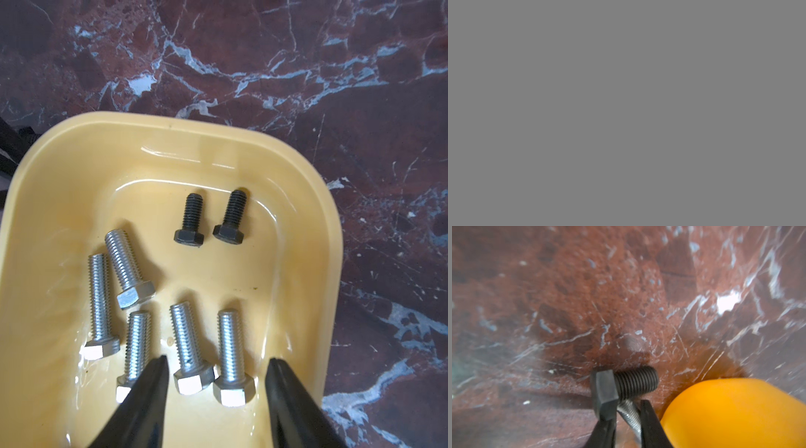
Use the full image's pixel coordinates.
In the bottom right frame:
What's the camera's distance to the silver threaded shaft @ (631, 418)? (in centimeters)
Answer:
8.7 cm.
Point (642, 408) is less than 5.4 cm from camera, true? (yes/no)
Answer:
No.
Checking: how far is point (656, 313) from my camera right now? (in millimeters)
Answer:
73 mm.
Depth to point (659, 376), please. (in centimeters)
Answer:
9.8 cm.
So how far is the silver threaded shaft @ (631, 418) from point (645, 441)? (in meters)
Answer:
0.022 m.
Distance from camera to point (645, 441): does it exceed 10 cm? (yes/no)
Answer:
No.
